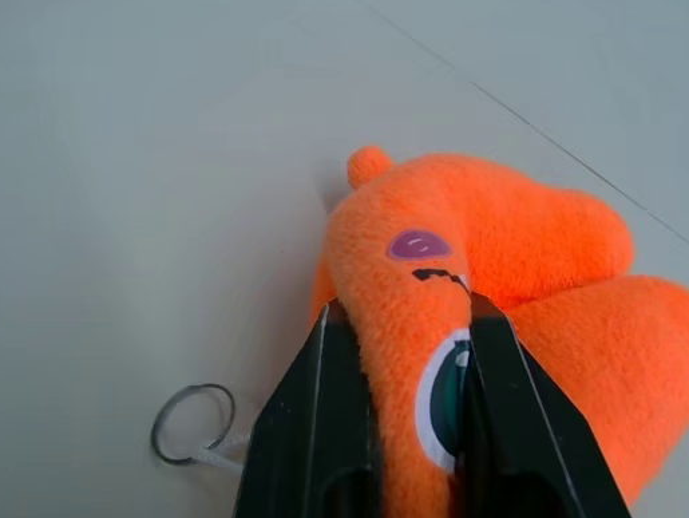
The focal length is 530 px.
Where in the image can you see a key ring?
(193, 420)

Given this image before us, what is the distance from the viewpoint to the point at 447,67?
0.676ft

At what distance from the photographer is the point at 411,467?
6.0 cm

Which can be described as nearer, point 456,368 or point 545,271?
point 456,368

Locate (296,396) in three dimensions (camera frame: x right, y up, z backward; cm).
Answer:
(-0.6, -1.6, -6.2)

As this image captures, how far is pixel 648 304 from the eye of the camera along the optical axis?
3.88 inches

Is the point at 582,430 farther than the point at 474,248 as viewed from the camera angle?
No

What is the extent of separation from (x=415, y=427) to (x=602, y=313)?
5.5cm

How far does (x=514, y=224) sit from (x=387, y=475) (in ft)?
0.23

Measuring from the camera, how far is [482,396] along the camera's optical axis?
0.205ft

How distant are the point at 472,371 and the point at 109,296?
9.3cm

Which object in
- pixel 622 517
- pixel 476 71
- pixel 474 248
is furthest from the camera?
pixel 476 71

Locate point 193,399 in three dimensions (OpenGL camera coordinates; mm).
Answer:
(-33, -31, -116)

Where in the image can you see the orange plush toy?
(531, 261)

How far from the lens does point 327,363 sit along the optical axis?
6.6 centimetres

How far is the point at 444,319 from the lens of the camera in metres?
0.07

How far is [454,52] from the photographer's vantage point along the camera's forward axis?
21.1 centimetres

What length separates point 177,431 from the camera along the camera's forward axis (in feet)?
0.37

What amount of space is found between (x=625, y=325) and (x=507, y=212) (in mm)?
34
